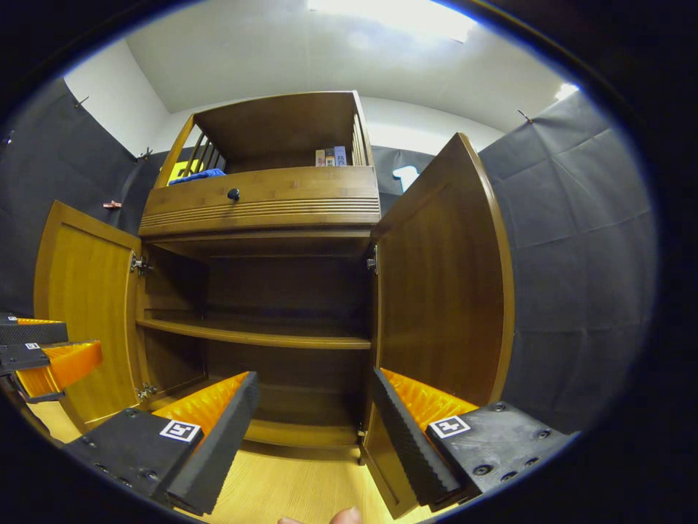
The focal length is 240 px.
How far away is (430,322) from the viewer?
21.6 centimetres

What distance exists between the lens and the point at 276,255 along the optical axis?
24.27 inches

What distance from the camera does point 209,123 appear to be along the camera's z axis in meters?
0.594

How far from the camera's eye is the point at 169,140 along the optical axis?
115.8 cm

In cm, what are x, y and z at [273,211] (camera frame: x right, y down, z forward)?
(-13.7, -10.7, 40.3)

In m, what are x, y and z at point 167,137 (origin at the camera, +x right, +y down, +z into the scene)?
(-1.394, -1.187, 1.177)

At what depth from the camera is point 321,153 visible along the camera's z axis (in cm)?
72.8

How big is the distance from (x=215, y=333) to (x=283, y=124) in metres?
0.803

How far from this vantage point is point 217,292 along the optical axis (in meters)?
0.675

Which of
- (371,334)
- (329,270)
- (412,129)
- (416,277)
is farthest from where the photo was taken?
(412,129)

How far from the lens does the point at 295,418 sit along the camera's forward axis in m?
0.470

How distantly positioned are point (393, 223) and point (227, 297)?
60.8cm

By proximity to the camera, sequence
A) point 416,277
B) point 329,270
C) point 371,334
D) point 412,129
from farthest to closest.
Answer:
point 412,129 → point 329,270 → point 371,334 → point 416,277

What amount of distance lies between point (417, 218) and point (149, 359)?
66.9 centimetres

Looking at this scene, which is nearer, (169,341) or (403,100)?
(169,341)

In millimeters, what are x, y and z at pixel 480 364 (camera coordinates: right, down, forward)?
(94, 78, 127)

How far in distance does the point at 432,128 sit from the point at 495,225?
2.127 metres

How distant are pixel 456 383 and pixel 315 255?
1.679ft

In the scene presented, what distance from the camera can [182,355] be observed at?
0.514 metres

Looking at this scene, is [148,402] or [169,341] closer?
[148,402]

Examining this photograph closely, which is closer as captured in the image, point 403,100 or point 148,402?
point 148,402

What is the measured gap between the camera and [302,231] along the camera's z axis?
1.337ft

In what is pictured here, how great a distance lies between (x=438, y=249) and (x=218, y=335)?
38.1 cm
